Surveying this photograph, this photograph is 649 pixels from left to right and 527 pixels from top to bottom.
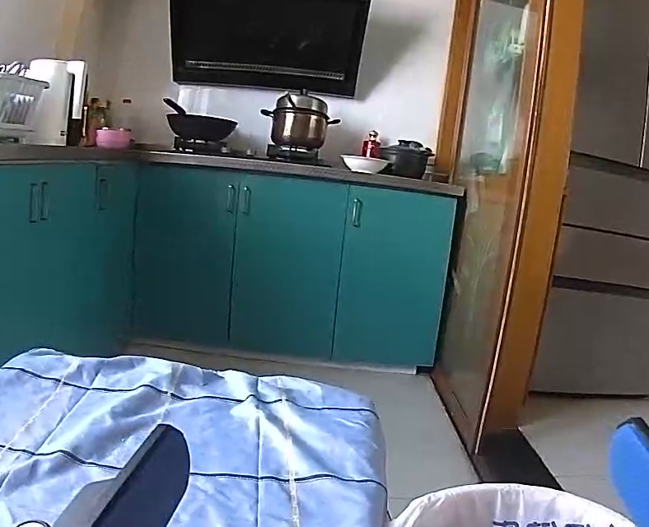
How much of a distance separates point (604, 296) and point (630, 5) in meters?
1.24

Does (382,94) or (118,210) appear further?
(382,94)

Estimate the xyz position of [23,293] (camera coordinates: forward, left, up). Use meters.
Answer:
(1.173, 0.804, -0.070)

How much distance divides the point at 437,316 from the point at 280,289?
2.109 feet

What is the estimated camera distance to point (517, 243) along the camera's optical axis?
1318 millimetres

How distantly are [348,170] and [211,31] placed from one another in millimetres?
965

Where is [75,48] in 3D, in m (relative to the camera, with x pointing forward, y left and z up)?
(1.961, 1.163, 0.962)

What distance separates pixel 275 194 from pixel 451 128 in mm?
936

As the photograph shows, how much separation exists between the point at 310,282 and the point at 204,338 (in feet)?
1.64

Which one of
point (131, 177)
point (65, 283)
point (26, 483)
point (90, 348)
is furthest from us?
point (131, 177)

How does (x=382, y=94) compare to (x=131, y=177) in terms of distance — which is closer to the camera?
(x=131, y=177)

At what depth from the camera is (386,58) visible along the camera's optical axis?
7.723 ft

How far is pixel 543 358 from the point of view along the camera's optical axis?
1.86 m

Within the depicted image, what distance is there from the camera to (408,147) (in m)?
2.08

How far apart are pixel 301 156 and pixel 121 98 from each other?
1050 mm

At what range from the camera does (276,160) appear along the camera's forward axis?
2.10 m

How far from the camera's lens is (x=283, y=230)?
6.433 ft

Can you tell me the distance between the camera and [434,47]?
7.673 feet

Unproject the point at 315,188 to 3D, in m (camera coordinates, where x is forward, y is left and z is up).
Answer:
(1.933, 0.039, 0.284)

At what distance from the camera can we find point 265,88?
91.49 inches

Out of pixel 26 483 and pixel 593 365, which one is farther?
pixel 593 365

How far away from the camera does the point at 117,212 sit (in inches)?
69.69

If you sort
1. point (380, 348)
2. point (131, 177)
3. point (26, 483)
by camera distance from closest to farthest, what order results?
point (26, 483)
point (131, 177)
point (380, 348)
